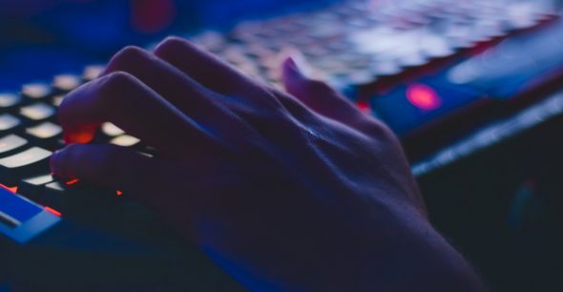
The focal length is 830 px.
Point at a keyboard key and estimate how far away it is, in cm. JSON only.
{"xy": [37, 112], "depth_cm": 32.7}
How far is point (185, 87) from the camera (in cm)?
31.8
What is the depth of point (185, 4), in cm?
45.0
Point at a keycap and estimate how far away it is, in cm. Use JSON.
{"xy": [45, 134], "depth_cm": 31.3}
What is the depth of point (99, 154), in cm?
29.1
